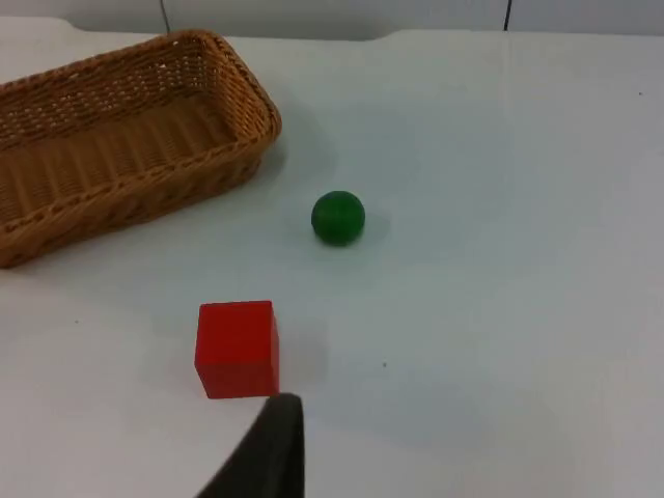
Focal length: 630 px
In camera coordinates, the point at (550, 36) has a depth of 0.705 metres.
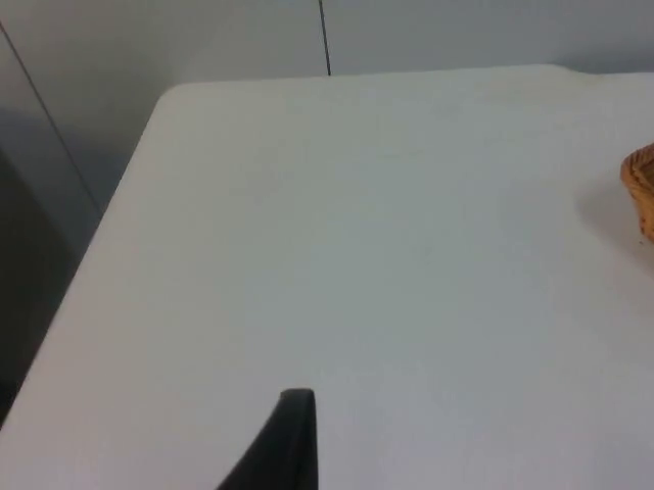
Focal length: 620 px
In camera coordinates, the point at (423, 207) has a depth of 0.607 metres.
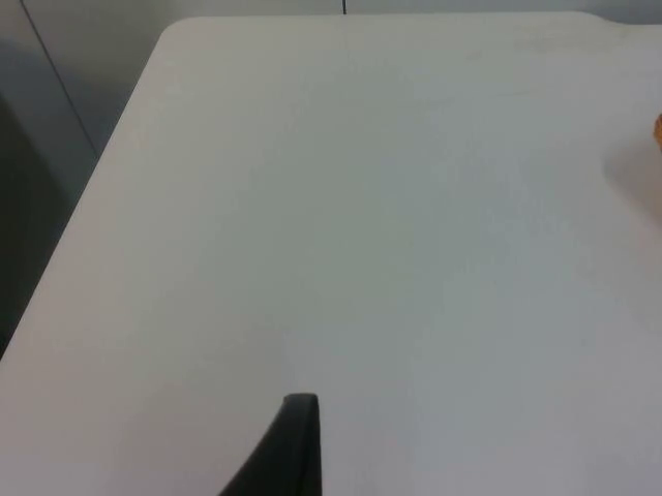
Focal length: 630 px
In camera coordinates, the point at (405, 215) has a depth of 0.539 metres.
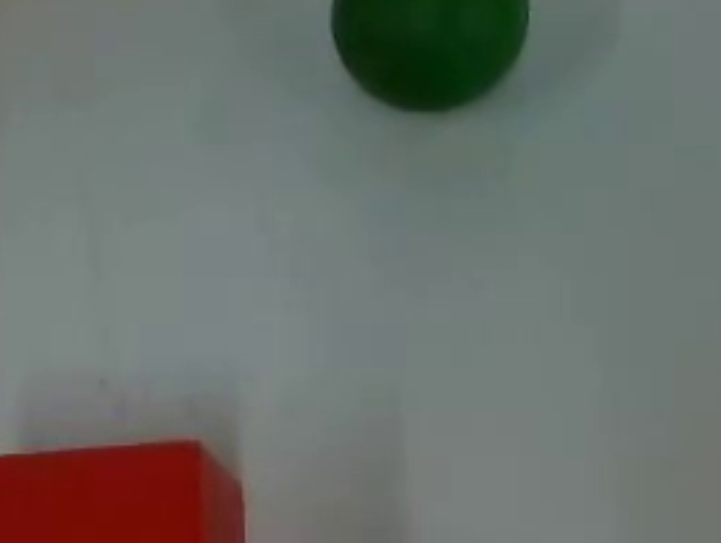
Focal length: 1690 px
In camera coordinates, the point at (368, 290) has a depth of 0.382 metres.
